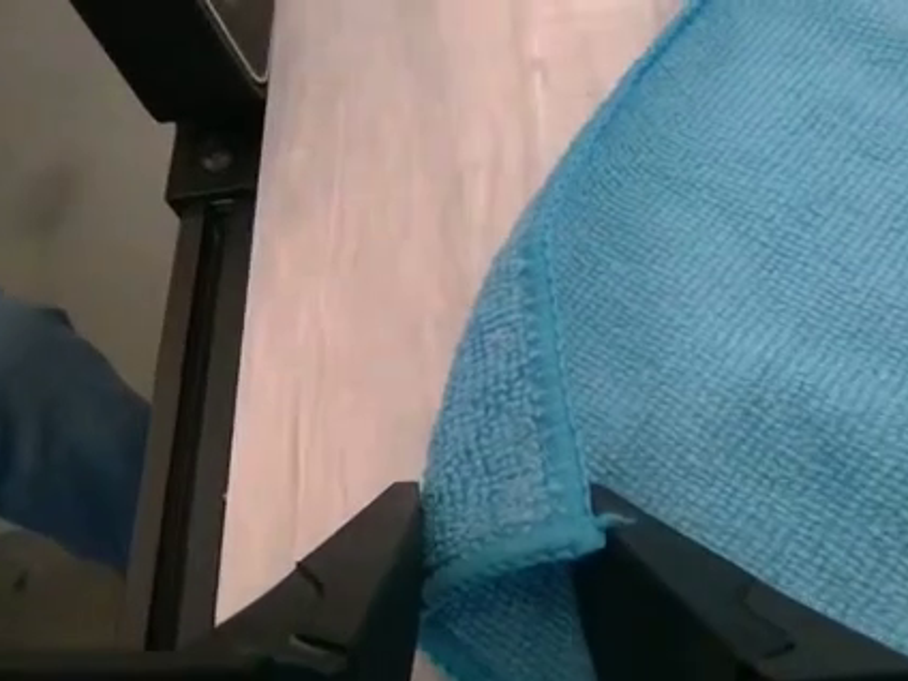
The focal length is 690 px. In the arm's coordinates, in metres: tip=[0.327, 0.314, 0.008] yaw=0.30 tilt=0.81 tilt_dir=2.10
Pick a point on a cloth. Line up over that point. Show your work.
Cloth: pixel (789, 343)
Spot straight below the gripper: (506, 505)
Offset right in the picture ≈ 0.048 m
Offset up in the picture ≈ 0.025 m
Picture right, in the arm's axes = (cos(yaw), sin(yaw)) = (cos(0.30), sin(0.30)) = (0.955, 0.296)
Picture up, in the arm's axes = (-sin(yaw), cos(yaw)) = (-0.296, 0.955)
Move = offset right * picture right + offset up * picture up = 0.048 * (0.955, 0.296) + 0.025 * (-0.296, 0.955) = (0.038, 0.038) m
Target = tip + move = (0.327, 0.314) + (0.038, 0.038) = (0.365, 0.352) m
Distance to move = sqrt(0.038^2 + 0.038^2) = 0.054 m
Lined up to begin with (within 0.02 m)? 0.054 >= 0.02, so no
